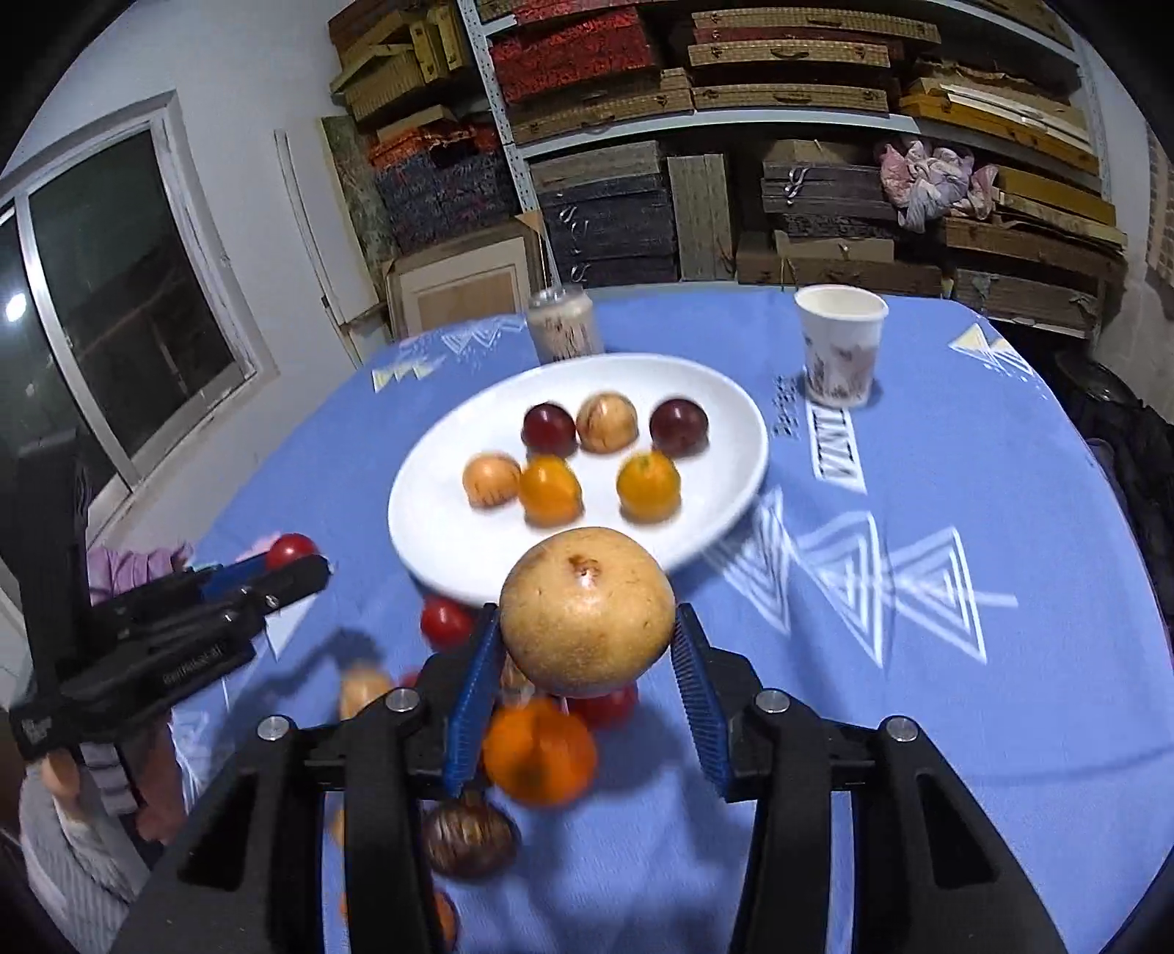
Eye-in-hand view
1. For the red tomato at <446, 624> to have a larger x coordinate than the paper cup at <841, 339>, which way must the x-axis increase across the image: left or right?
Left
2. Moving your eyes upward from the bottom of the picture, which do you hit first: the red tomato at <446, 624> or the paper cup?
The red tomato
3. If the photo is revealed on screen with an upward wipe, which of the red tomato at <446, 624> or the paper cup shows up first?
The red tomato
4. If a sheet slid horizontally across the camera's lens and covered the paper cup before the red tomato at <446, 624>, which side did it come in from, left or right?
Right
